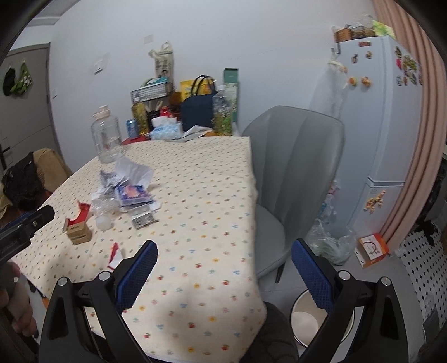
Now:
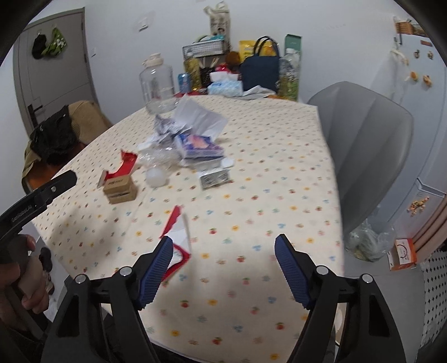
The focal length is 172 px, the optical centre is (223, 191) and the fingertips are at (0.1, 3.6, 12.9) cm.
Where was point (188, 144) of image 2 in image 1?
[123, 195]
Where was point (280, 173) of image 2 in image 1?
[197, 208]
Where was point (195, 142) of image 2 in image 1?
[129, 192]
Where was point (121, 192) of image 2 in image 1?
[79, 235]
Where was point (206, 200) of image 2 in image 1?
[138, 237]
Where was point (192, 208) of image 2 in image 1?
[128, 244]
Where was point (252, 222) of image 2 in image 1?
[169, 251]
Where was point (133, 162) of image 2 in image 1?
[87, 211]
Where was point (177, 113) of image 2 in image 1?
[117, 167]
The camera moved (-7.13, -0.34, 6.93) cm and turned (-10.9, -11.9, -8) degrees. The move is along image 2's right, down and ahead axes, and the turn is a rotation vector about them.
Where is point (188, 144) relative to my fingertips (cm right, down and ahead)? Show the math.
Same point in image 1: (123, 195)
Lens distortion: too large to triangulate
Estimated depth ≈ 25.1 cm
Right of the camera ≈ -5.4 cm
Down from the camera ≈ -7.2 cm
Offset = (right, down, depth) − fingertips = (-5.4, -7.2, 25.1) − (0.1, 3.6, 12.9) = (-5.5, -10.8, 12.2) cm
Would the fingertips close on that exact spot? no
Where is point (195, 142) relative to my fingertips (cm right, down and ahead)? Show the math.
Same point in image 1: (129, 192)
Lens distortion: too large to triangulate
Estimated depth ≈ 26.4 cm
Right of the camera ≈ -4.5 cm
Down from the camera ≈ -7.9 cm
Offset = (right, down, depth) − fingertips = (-4.5, -7.9, 26.4) − (0.1, 3.6, 12.9) = (-4.6, -11.5, 13.5) cm
Would the fingertips close on that exact spot? no
